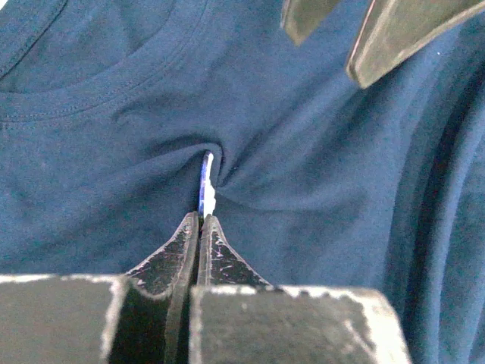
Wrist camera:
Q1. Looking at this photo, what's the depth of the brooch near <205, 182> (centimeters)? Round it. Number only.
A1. 17

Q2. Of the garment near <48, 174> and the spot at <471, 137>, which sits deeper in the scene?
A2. spot at <471, 137>

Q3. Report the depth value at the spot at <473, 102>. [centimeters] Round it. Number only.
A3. 21

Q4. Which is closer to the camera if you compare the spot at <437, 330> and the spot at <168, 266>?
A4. spot at <168, 266>

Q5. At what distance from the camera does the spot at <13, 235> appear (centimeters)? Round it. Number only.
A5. 15

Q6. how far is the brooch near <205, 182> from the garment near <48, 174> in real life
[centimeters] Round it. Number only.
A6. 8

